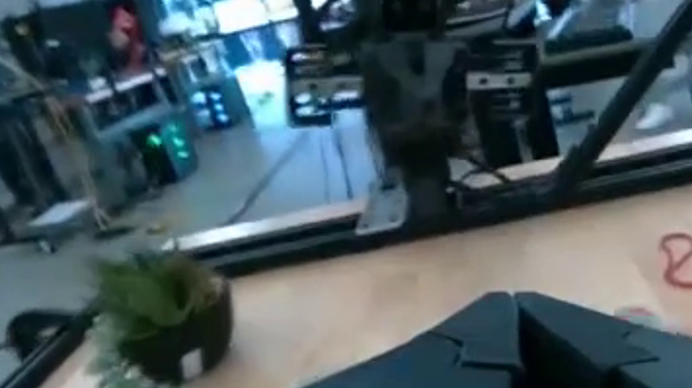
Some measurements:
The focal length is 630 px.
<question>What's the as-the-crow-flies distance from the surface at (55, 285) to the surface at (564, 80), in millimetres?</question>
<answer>3186 mm</answer>
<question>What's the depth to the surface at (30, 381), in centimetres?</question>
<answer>61.3 cm</answer>
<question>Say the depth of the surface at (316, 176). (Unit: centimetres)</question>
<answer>354.3 cm</answer>
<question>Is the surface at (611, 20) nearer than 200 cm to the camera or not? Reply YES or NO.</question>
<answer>YES</answer>
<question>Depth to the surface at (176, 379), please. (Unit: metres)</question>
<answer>0.529 m</answer>
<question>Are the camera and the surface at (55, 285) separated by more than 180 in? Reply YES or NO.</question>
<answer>NO</answer>
